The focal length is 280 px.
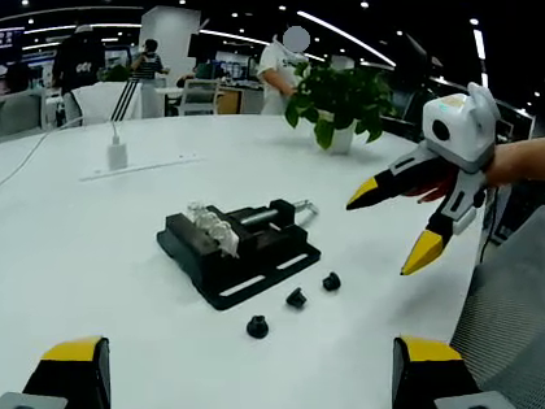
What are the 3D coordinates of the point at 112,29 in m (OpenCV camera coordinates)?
(-3.289, -3.884, 4.275)

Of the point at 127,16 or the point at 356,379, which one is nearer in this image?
the point at 356,379

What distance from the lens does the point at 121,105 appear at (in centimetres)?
100.4

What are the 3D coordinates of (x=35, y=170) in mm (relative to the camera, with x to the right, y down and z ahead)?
(-520, -88, 439)

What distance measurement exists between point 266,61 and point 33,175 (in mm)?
1608

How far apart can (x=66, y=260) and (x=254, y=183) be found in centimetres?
35.1

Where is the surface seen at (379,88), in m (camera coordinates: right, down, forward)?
(0.331, -0.354, 0.743)

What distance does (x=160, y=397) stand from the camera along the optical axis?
0.138 meters

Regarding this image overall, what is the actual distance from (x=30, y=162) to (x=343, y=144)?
88.8cm

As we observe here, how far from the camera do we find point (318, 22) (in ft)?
15.392

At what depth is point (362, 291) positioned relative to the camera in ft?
0.907

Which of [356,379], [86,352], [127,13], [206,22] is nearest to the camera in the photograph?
[86,352]

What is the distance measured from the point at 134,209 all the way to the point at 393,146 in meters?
1.326

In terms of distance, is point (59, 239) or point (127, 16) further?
point (127, 16)

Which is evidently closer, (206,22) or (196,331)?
(196,331)

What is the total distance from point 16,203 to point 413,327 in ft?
1.951

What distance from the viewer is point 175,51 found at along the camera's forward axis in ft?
16.230

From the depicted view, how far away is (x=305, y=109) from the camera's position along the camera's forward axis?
80.2 centimetres

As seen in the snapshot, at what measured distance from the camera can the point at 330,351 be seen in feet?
0.660

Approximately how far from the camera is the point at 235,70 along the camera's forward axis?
18.025 ft

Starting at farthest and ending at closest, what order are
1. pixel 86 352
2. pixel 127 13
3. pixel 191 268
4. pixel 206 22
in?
pixel 206 22
pixel 127 13
pixel 191 268
pixel 86 352

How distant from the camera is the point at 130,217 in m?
0.336

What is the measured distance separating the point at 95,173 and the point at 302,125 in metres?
1.069
